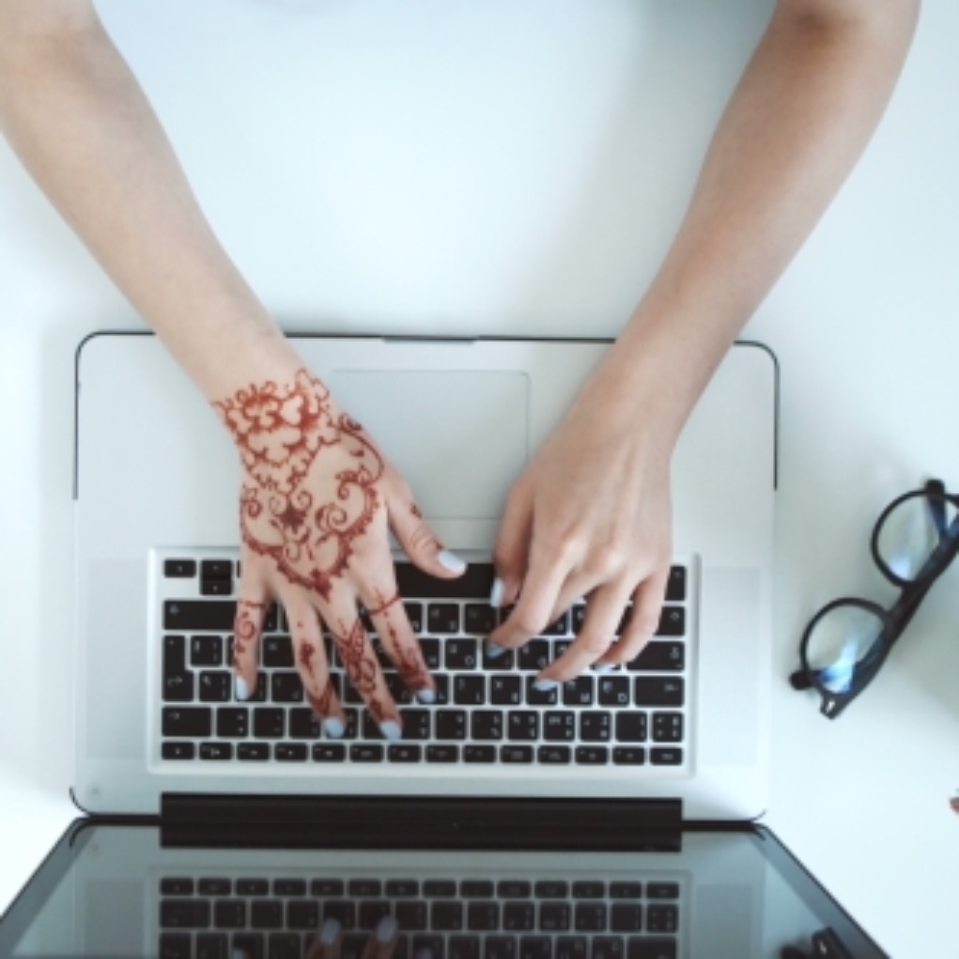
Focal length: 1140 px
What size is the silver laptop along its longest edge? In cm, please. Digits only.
35.9

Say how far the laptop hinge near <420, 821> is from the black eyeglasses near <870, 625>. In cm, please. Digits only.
26.2

